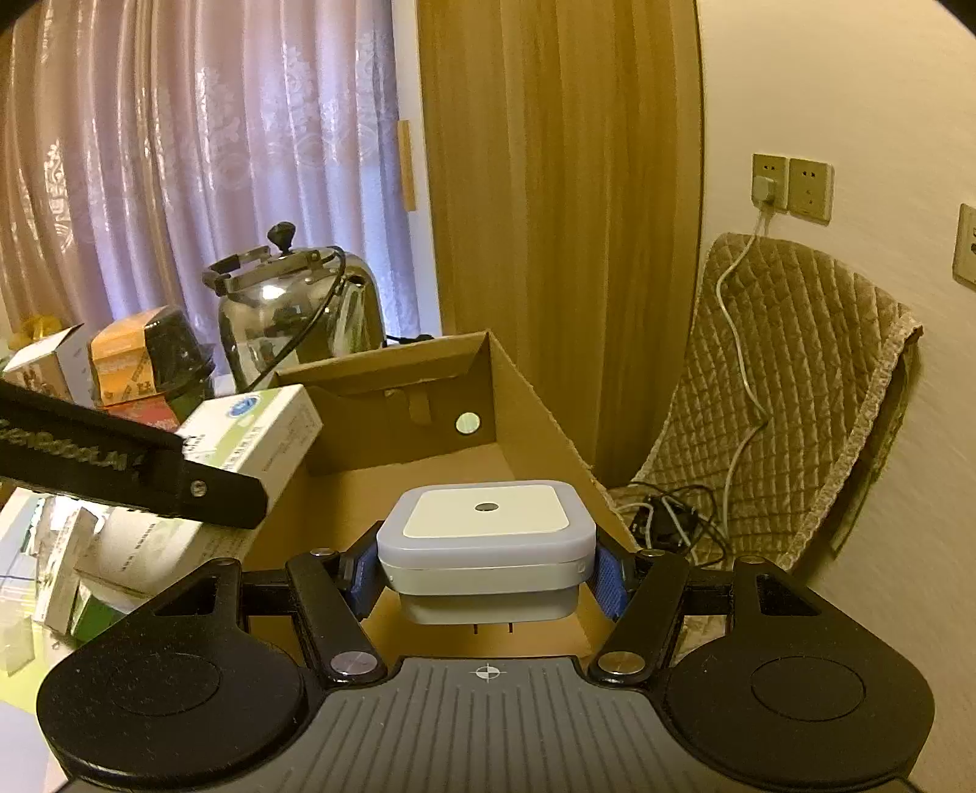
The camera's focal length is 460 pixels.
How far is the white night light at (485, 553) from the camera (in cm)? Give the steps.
Physical size ≈ 5.2 cm
Endpoints: (380, 560), (596, 547)
Size in pixels = √((596 - 380)² + (560 - 547)²) = 216 px
Depth = focal length × physical size / size in pixels = 460 × 5.2 / 216 = 11.1 cm
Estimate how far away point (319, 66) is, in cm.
104.1
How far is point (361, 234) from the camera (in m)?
1.37
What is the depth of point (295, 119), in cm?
112.2
